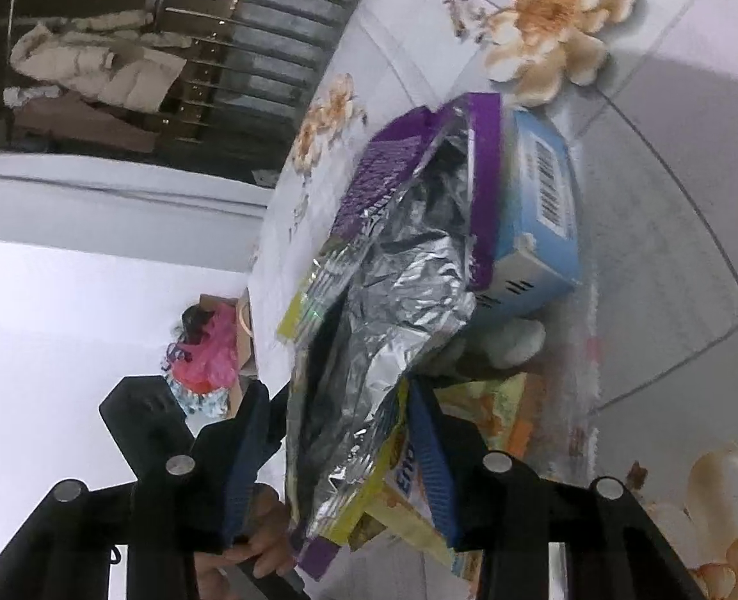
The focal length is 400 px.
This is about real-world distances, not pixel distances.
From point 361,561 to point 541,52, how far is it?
34.8 cm

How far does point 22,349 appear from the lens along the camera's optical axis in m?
1.34

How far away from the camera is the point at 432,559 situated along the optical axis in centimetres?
18.9

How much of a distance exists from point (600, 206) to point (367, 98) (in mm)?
260

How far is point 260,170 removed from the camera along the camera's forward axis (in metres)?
1.80

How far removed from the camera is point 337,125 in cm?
38.1

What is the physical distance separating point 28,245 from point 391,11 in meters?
1.42

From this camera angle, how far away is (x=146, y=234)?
4.142 ft

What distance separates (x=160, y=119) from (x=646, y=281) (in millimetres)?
2285

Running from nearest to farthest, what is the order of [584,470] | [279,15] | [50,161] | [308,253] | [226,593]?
[584,470], [226,593], [308,253], [50,161], [279,15]

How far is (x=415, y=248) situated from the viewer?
12.4 cm

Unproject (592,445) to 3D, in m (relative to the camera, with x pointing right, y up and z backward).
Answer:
(0.087, -0.056, -0.127)

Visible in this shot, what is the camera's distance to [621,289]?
126mm

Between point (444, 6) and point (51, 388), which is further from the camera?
point (51, 388)

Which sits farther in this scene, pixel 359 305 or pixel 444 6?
pixel 444 6

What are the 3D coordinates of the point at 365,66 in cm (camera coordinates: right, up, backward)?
(0.0, 22.6, -33.5)

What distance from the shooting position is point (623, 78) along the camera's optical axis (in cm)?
11.9

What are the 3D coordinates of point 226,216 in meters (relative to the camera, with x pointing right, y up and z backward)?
(-0.555, 0.328, -1.456)

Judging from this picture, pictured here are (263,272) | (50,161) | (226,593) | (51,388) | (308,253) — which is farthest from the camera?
(51,388)

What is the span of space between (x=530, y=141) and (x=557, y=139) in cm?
2.6

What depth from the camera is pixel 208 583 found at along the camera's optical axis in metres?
0.20

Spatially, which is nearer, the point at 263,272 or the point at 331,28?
the point at 263,272

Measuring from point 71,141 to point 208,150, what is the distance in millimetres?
856
